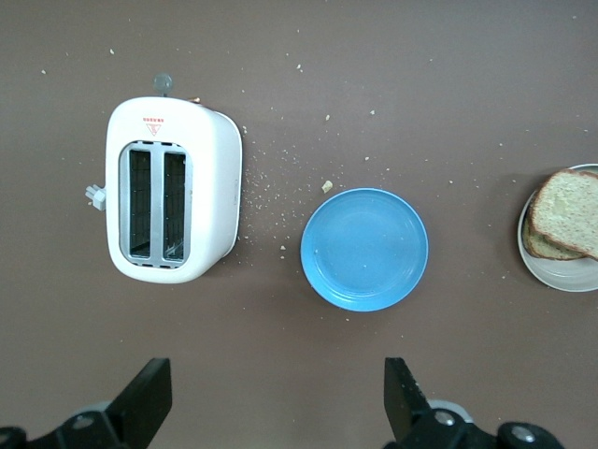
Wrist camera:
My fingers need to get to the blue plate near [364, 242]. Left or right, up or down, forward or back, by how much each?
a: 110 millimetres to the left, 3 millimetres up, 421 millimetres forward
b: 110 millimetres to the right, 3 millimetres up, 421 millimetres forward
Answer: b
